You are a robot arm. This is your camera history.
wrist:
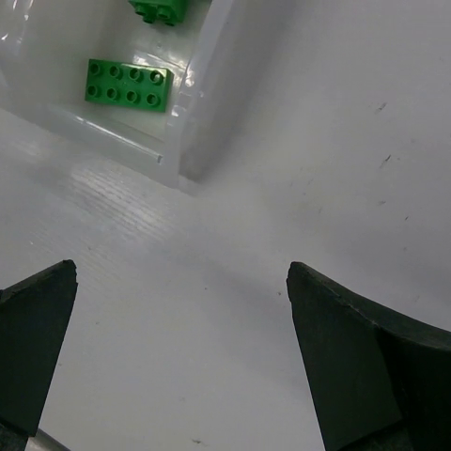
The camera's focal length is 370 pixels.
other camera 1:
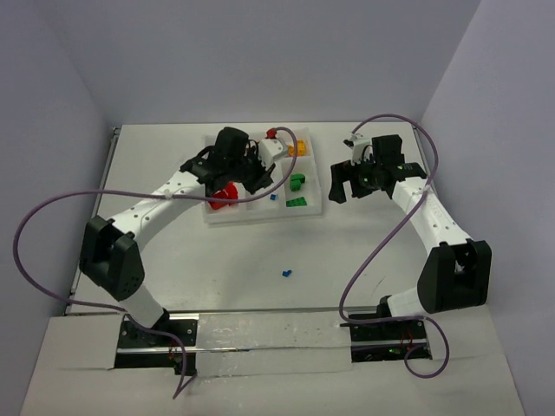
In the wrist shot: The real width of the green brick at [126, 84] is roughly 3 centimetres.
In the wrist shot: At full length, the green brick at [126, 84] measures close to 7 centimetres.
